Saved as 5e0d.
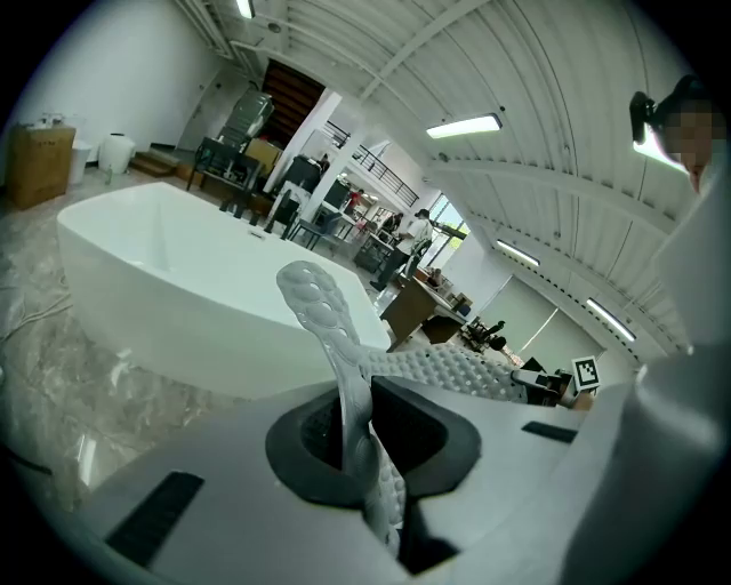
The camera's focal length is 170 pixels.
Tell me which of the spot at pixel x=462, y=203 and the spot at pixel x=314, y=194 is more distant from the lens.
the spot at pixel x=462, y=203
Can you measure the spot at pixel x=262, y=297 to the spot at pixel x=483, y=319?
6.20 m
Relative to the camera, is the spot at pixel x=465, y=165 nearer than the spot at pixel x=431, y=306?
no
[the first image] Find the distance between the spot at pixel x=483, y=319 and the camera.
5.00 m
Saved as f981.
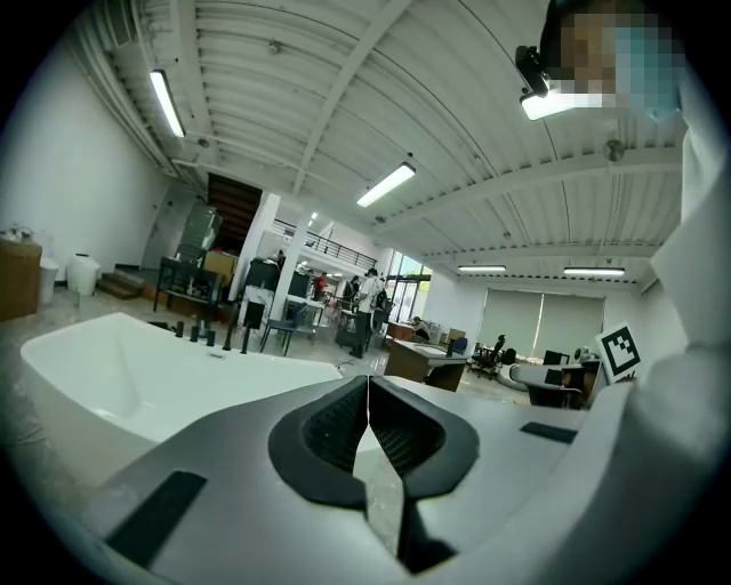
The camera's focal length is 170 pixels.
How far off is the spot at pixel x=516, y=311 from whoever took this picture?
4.18 m
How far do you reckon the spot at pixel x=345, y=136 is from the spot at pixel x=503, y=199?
2.26 m
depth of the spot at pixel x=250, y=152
2.12 m
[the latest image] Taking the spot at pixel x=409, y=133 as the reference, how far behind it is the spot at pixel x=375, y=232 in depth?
2.56 m
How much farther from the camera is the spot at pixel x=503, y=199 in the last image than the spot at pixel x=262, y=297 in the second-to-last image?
1.37 m
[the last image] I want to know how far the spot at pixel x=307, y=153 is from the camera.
1.89 m
